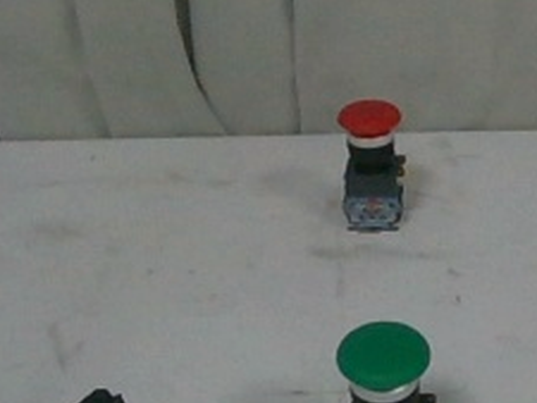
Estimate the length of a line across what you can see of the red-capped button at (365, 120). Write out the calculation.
True size ≈ 3.8 cm
Edge pixels: (337, 120), (399, 120)
Size in pixels = 399 - 337 = 62 px
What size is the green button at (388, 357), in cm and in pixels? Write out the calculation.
True size ≈ 3.7 cm
Edge pixels: (337, 357), (428, 357)
Size in pixels = 428 - 337 = 91 px
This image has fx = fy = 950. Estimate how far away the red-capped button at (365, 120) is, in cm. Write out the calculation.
Distance from the camera = focal length * true size / size in pixels = 950 * 3.8 / 62 = 58.2 cm
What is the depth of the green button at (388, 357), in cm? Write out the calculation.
Distance from the camera = focal length * true size / size in pixels = 950 * 3.7 / 91 = 38.6 cm
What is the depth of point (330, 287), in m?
0.555
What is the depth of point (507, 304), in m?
0.537
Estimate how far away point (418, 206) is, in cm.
62.6
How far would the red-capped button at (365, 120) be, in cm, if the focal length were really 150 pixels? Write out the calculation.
Distance from the camera = focal length * true size / size in pixels = 150 * 3.8 / 62 = 9.2 cm
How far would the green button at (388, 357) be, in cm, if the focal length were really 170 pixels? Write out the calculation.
Distance from the camera = focal length * true size / size in pixels = 170 * 3.7 / 91 = 6.9 cm
